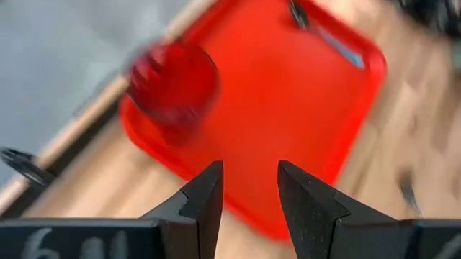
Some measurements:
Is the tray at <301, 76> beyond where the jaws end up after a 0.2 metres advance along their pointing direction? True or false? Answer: True
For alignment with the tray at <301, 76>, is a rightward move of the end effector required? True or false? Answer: True
